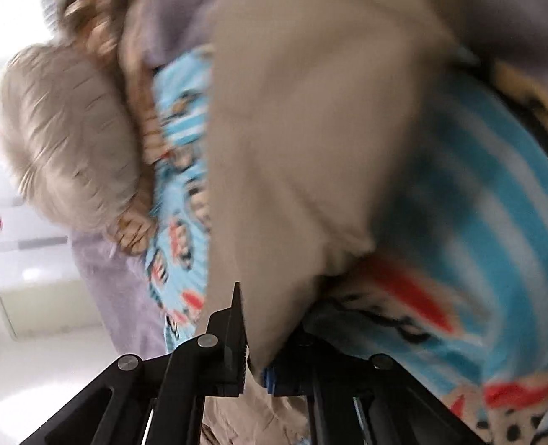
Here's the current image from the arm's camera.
more remote of the surface at [213, 9] and the surface at [86, 236]: The surface at [86, 236]
more remote of the surface at [445, 361] and the surface at [79, 143]: The surface at [79, 143]
more remote of the surface at [114, 369] and the surface at [86, 111]: The surface at [86, 111]
the surface at [146, 89] depth estimate: 10.1 inches
dist the surface at [79, 143] to the surface at [86, 111]: 1.5 inches
